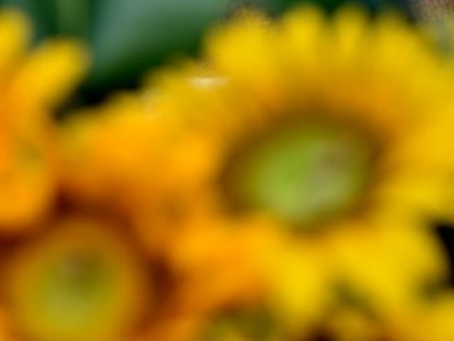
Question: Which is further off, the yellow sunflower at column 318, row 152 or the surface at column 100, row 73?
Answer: the surface at column 100, row 73

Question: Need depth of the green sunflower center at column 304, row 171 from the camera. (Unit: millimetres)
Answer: It's roughly 673mm from the lens.

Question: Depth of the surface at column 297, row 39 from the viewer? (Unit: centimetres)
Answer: I'd estimate 66.3cm.

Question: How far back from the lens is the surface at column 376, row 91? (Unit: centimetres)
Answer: It's about 66.3cm away.

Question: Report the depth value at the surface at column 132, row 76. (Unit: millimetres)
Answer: Close to 804mm.

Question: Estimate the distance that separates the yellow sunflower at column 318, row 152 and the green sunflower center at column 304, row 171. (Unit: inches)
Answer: My estimate is 0.4in.

